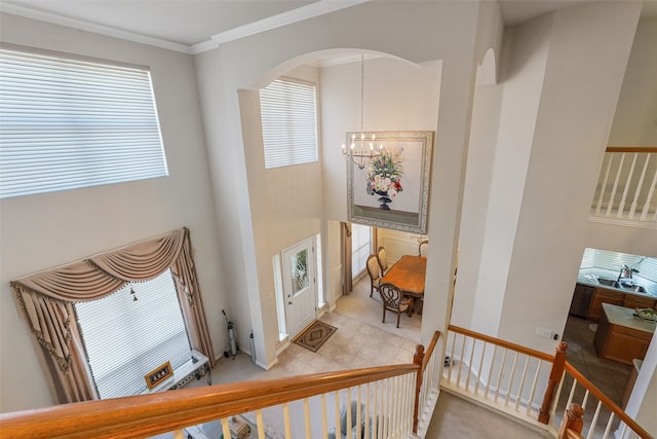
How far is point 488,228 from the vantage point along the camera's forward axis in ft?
13.3

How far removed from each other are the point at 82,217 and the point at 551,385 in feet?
16.5

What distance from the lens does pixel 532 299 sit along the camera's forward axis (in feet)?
12.3

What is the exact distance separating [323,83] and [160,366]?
5.25 m

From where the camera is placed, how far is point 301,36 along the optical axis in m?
2.96

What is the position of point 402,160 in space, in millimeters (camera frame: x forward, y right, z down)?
(4801, 1236, -971)

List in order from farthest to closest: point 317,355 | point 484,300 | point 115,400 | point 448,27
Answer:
point 317,355 → point 484,300 → point 448,27 → point 115,400

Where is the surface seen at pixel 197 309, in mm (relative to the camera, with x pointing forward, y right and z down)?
(4461, -2019, 1394)

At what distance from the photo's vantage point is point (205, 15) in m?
2.93

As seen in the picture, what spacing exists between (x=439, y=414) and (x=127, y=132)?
4.68 metres

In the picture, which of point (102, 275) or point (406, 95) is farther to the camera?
point (406, 95)

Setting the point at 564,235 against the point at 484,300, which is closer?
the point at 564,235

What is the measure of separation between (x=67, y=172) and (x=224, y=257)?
2.32 meters

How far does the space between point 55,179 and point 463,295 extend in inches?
216

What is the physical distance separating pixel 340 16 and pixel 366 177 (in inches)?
112

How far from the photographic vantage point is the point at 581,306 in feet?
19.3

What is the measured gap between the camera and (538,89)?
10.8ft

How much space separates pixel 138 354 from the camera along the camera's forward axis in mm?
3914

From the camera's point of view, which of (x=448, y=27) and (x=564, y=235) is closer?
(x=448, y=27)

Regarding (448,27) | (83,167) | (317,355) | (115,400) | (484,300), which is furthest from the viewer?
(317,355)

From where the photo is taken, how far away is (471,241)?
4.35m

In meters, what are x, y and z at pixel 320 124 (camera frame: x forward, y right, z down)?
(5.57, -0.15, -1.82)

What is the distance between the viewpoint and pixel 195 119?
414 cm
